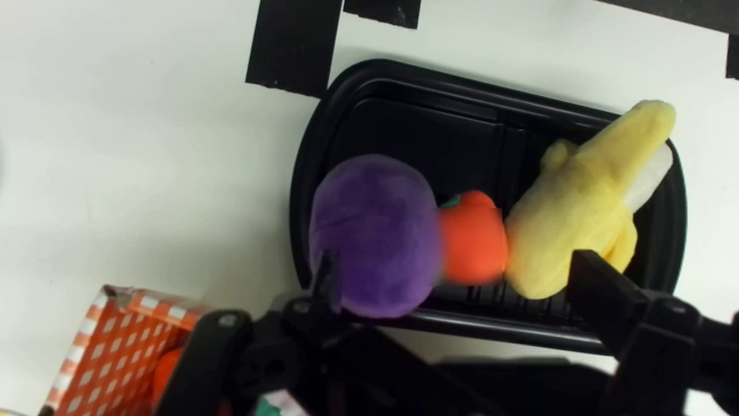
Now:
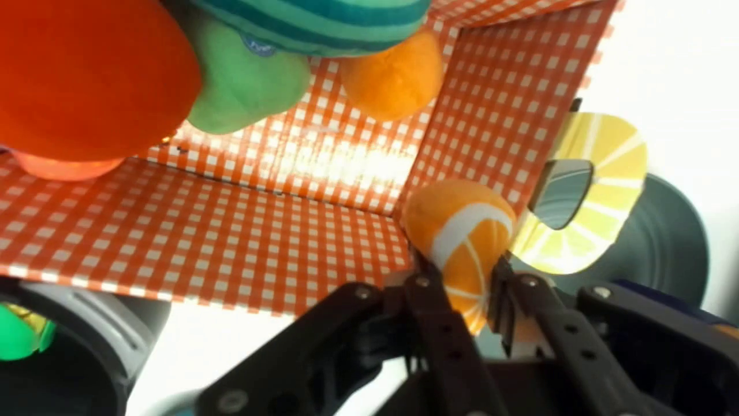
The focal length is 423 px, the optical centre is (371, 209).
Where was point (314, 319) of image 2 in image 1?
on the gripper
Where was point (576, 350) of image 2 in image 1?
on the gripper
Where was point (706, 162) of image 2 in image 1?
out of view
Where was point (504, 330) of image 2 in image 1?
on the gripper
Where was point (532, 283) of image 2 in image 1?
on the gripper
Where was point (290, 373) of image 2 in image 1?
on the gripper
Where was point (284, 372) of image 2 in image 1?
on the gripper
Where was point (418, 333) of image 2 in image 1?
on the gripper
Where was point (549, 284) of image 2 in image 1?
on the gripper
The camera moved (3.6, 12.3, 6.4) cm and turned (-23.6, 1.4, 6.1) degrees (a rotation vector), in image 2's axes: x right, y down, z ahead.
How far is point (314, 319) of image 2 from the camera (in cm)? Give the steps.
Match in image 1: it moves with the camera, so can't triangulate
Depth by eye ≈ 10.8 cm
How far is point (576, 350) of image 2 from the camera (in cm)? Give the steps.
Match in image 1: it moves with the camera, so can't triangulate
Depth by eye ≈ 8.9 cm
